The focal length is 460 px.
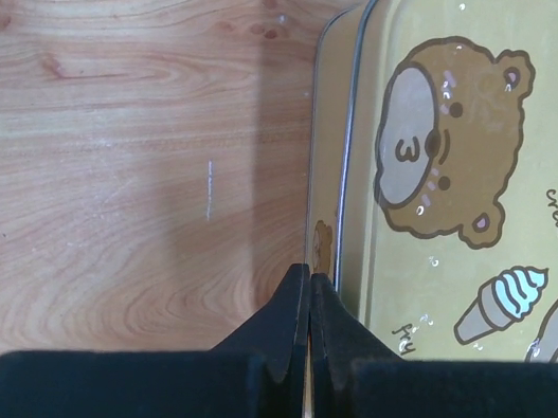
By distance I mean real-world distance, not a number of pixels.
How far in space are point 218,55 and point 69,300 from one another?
106 mm

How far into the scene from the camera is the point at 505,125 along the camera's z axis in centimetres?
13.6

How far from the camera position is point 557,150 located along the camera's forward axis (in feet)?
0.467

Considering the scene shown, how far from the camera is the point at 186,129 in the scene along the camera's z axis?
172 mm

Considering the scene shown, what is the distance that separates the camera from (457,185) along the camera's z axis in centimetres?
13.6

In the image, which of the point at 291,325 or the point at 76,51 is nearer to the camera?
the point at 291,325

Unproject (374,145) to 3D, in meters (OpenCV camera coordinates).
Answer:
(0.027, -0.018, 0.126)

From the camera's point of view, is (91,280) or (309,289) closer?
(309,289)

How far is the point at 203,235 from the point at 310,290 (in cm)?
7.2

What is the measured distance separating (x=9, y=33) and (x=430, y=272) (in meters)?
0.156

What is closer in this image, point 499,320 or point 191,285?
point 499,320

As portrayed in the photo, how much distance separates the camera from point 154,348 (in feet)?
0.610

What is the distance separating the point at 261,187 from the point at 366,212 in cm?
6.3

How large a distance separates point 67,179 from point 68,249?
0.084ft

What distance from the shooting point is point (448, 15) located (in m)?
0.124

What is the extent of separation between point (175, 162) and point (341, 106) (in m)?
0.069

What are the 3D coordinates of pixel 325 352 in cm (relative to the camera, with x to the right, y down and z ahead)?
(0.8, 2.5, 7.9)

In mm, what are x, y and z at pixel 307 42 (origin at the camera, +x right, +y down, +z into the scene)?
(11, -63, 176)

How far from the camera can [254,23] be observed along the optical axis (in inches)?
6.71

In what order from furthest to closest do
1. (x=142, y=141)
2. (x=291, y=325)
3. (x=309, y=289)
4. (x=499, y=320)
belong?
(x=142, y=141), (x=499, y=320), (x=309, y=289), (x=291, y=325)

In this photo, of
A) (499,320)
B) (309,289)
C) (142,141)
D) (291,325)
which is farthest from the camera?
(142,141)

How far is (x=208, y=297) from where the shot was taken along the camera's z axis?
0.613 ft

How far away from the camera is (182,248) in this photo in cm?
18.1
